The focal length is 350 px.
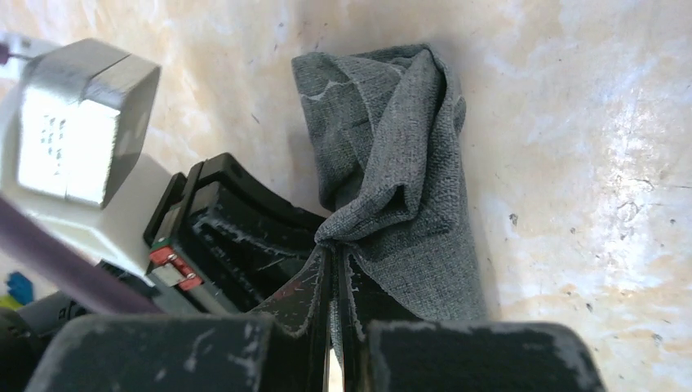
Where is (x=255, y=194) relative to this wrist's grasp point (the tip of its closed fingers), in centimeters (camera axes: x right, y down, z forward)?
(-3.6, -2.2, 0.6)

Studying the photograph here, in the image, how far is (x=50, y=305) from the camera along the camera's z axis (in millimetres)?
155

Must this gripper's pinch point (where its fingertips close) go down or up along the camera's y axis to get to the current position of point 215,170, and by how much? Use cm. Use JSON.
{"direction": "up", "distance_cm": 3.2}

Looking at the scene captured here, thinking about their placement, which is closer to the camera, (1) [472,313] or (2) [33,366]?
(2) [33,366]

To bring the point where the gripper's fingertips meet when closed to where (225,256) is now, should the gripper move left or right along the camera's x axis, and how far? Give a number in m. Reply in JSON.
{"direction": "left", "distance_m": 0.041}

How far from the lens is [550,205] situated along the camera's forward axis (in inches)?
6.47

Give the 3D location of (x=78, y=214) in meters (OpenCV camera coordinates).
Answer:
(-0.081, 0.005, 0.106)

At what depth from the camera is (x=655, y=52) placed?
133 millimetres

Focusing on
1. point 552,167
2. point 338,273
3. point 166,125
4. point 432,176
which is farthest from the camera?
point 166,125

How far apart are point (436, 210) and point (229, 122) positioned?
153 millimetres

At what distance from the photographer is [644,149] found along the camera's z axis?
14.3cm

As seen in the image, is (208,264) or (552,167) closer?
(208,264)

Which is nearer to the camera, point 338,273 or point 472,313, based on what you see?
point 338,273

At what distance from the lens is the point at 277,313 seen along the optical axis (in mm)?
75

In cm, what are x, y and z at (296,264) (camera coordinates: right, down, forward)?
(-2.1, 2.7, 14.8)

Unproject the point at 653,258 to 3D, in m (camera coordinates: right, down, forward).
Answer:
(0.135, 0.026, 0.154)

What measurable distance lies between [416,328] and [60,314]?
0.178 m

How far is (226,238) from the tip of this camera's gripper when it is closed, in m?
0.045

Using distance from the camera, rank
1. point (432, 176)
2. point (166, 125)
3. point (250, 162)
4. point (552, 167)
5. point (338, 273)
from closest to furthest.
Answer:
point (338, 273) < point (432, 176) < point (552, 167) < point (250, 162) < point (166, 125)

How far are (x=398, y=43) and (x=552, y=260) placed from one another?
129mm

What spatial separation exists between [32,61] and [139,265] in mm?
64

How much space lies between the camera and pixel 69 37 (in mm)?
265

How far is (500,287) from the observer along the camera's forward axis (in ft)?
0.613

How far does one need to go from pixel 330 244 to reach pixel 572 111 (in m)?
0.117

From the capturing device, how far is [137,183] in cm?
13.1

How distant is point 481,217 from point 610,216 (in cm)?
5.5

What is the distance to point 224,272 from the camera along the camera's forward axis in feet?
0.429
